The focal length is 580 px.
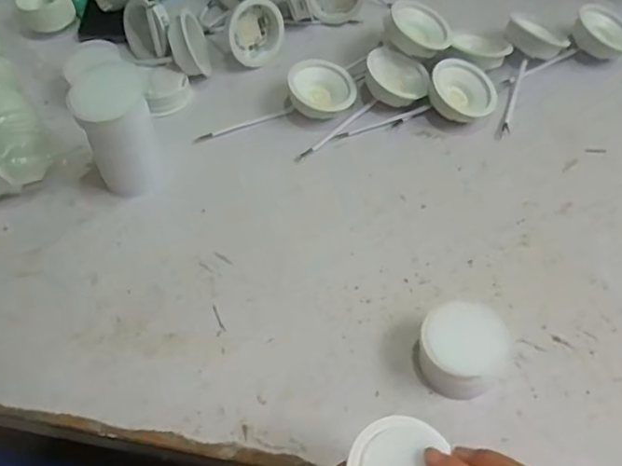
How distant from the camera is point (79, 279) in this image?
1.690 ft

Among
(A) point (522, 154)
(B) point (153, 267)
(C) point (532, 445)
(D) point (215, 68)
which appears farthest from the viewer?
(D) point (215, 68)

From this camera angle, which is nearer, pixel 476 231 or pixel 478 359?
pixel 478 359

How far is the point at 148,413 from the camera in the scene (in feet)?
1.468

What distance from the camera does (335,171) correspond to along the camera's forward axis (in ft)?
1.869

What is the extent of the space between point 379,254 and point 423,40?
0.850 ft

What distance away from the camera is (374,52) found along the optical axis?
612mm

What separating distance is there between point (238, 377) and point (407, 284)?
163 mm

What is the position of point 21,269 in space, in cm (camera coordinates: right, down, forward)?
(-26.3, 3.3, 52.1)

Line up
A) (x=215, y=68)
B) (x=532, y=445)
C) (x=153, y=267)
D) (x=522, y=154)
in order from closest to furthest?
(x=532, y=445)
(x=153, y=267)
(x=522, y=154)
(x=215, y=68)

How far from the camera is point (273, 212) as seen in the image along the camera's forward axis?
54.6cm

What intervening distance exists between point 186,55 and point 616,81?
46.7 centimetres

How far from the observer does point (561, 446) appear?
42.4 centimetres

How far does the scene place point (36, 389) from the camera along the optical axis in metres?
0.460

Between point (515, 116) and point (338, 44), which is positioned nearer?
point (515, 116)

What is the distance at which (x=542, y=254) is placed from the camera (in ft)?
1.691

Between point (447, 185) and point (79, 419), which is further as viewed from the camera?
point (447, 185)

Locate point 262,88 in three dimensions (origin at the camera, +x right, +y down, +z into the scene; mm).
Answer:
(-53, -160, 635)

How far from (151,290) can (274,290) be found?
10.9 centimetres

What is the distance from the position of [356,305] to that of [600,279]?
21.1cm

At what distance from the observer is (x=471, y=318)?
436mm

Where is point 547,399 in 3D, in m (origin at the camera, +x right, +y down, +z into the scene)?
(0.181, 0.127, 0.445)

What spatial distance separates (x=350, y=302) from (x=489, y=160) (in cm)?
21.2
